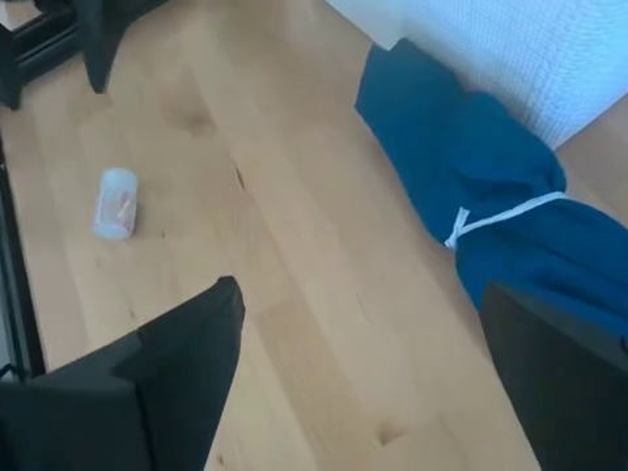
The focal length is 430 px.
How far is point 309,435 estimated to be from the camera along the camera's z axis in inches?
12.18

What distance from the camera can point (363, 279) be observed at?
34.2cm

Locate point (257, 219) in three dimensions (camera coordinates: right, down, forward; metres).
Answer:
(-0.051, -0.015, 0.383)

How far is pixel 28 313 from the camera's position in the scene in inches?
15.88

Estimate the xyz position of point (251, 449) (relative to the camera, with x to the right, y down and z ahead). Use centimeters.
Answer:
(-4.6, 15.9, 31.5)

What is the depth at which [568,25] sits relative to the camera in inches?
8.11

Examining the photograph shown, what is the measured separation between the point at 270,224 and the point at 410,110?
15.4 centimetres

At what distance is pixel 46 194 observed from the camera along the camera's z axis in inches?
17.87

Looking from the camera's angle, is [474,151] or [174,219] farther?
[174,219]

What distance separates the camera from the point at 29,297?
1.352 ft

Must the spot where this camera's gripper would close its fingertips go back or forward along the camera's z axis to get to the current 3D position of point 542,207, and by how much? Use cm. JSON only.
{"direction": "forward", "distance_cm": 14.6}

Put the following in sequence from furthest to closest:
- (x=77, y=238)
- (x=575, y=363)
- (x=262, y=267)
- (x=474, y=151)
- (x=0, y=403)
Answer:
(x=77, y=238) > (x=262, y=267) > (x=474, y=151) > (x=575, y=363) > (x=0, y=403)

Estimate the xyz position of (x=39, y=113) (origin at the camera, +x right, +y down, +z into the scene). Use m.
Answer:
(-0.324, -0.145, 0.503)

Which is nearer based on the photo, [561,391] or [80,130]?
[561,391]

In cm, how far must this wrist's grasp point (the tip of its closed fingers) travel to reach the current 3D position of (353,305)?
23.1

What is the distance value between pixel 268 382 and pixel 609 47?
309 mm

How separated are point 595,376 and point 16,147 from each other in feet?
1.935

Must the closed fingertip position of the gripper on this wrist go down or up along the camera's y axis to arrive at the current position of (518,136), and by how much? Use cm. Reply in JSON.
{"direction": "up", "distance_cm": 7.9}

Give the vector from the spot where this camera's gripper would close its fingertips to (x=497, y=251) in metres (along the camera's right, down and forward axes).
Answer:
(0.098, -0.008, 0.145)

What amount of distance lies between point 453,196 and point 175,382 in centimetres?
23.8

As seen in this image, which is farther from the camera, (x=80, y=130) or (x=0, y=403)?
(x=80, y=130)

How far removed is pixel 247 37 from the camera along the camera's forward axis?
1.539 feet

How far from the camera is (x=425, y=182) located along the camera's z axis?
0.292 metres

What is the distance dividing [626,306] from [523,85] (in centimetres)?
14.5

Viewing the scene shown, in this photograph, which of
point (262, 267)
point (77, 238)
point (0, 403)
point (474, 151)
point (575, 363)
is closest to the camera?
point (0, 403)

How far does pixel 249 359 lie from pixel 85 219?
23.1cm

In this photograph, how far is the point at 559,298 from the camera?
0.231 meters
